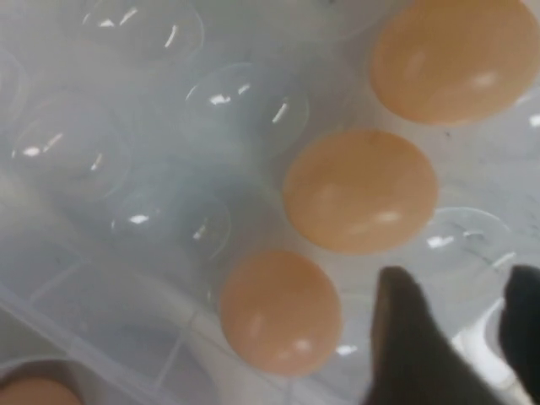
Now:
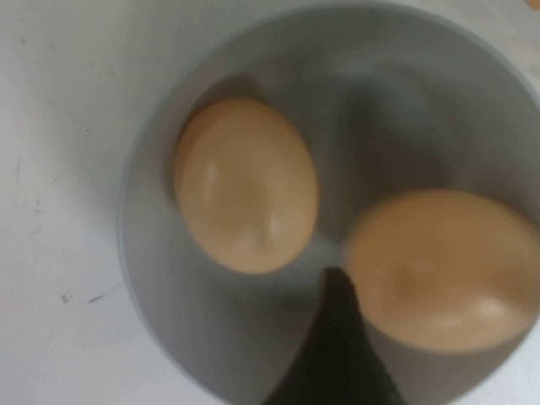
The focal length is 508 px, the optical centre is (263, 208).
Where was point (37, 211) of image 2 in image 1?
out of view
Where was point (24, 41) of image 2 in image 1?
out of view
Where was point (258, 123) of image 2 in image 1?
[46, 393]
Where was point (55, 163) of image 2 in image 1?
out of view
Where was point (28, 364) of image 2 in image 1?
out of view
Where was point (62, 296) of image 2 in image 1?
out of view
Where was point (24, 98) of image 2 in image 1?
out of view
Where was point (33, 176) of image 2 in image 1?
out of view
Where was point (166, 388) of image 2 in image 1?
out of view
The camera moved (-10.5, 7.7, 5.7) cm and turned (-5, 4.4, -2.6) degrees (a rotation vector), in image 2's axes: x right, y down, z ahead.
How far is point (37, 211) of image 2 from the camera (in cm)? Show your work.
Same point in image 1: out of view, so can't triangulate
Depth by eye ≈ 19.5 cm
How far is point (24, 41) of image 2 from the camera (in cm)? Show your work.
Same point in image 1: out of view, so can't triangulate
Depth by eye ≈ 17.9 cm
